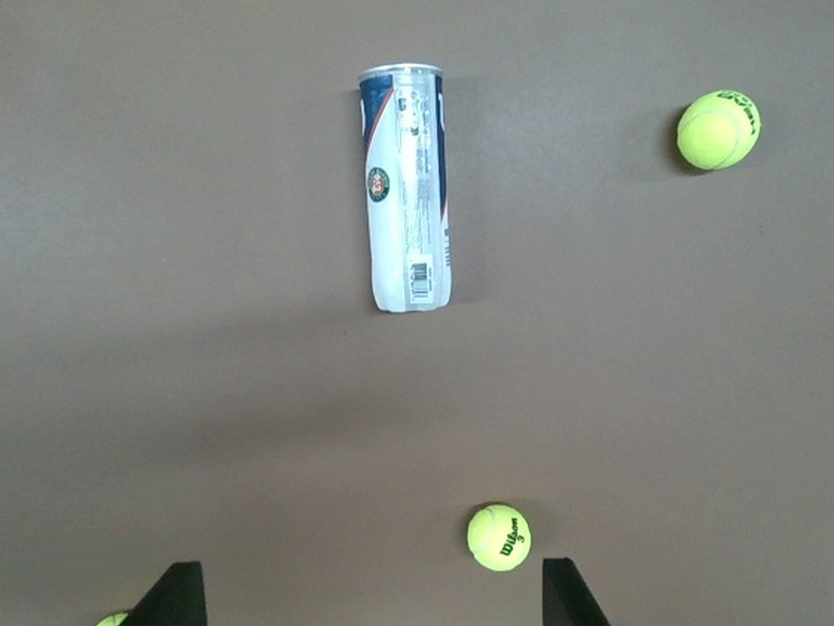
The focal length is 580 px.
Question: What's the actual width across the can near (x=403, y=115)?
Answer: Approximately 7.0 cm.

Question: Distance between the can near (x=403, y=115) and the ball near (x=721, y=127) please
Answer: Just about 27.5 cm.

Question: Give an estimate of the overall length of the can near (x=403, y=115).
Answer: It's 20.7 cm long.

